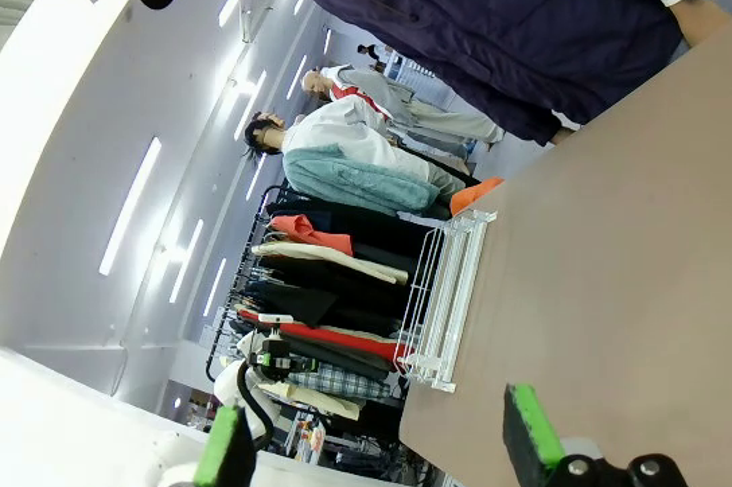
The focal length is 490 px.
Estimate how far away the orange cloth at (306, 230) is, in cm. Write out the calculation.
Actual span: about 33.3 cm
Edge pixels: (272, 221), (350, 242)
Span in pixels = sqrt((350 - 272)^2 + (242 - 221)^2) = 81 px
Distance = focal length * actual span / span in pixels = 490 * 33.3 / 81 = 201.4 cm
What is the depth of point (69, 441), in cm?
139.6
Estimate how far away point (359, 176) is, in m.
2.190
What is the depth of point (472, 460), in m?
0.722
